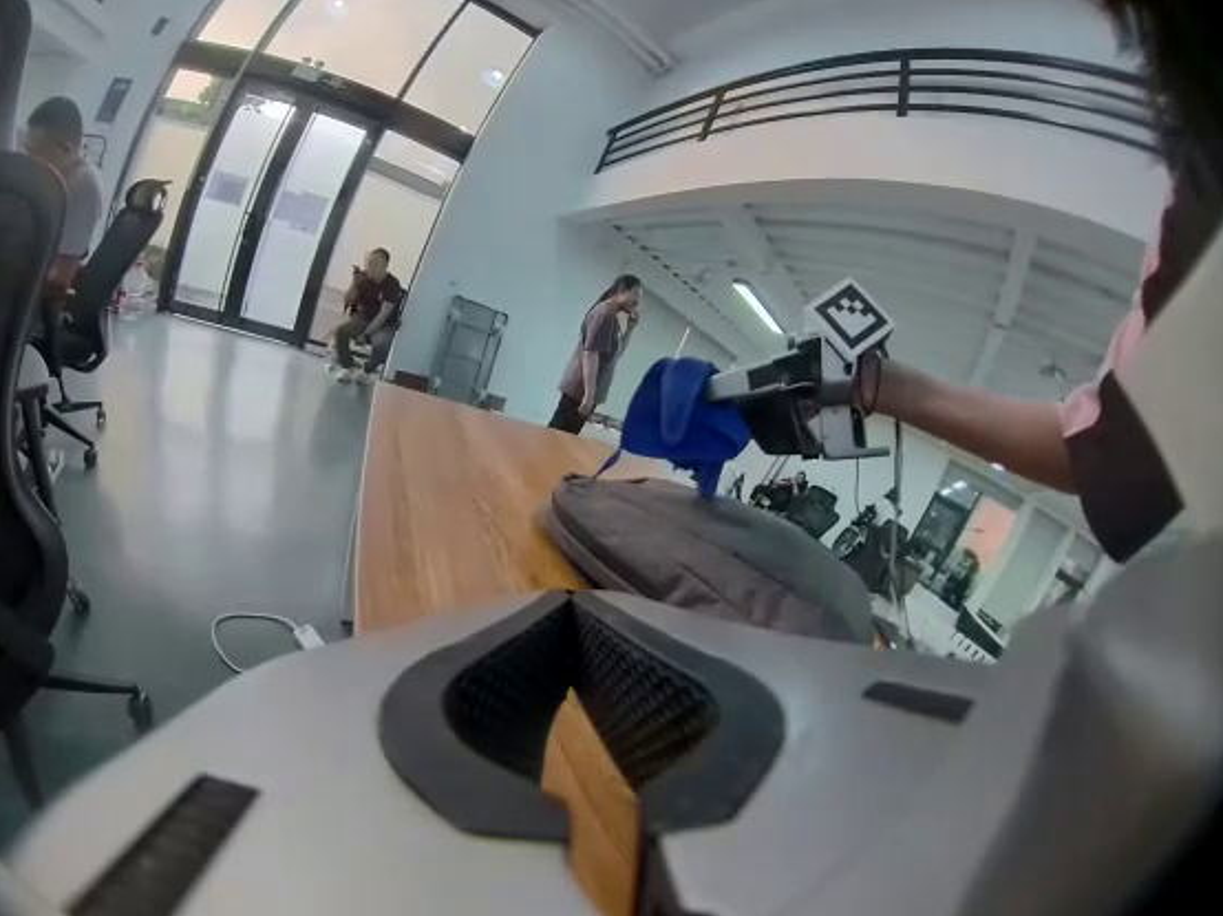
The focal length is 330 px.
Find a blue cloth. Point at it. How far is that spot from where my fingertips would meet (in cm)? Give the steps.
Where the fingertips would meet: pixel (588, 579), depth ~ 11.0 cm
Blue cloth: pixel (672, 422), depth ~ 29.5 cm
Forward = object depth - fingertip depth = 29.5 - 11.0 = 18.5 cm
Right of the fingertips ~ 8.9 cm
Down from the fingertips ~ -5.7 cm
Straight-line distance = sqrt(forward**2 + right**2 + down**2) = sqrt(18.5**2 + 8.9**2 + (-5.7)**2) = 21.3 cm
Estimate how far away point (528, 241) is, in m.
3.495
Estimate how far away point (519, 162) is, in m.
3.110
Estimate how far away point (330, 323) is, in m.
3.131
